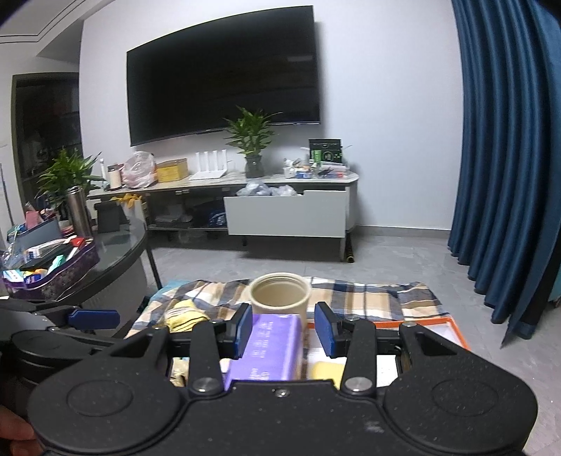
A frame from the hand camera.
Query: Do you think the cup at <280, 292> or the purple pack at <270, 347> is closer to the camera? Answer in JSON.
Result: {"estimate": "purple pack"}
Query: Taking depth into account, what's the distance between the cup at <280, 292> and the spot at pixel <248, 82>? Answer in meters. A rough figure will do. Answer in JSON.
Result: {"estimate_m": 1.48}
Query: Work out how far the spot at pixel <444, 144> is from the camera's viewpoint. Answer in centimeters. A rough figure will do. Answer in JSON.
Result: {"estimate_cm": 135}
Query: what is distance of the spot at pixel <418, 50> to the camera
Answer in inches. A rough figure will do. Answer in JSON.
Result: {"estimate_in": 44}
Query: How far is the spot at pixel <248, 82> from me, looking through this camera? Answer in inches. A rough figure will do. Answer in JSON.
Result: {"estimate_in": 54}
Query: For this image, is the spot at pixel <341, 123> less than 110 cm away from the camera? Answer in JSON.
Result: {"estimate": false}
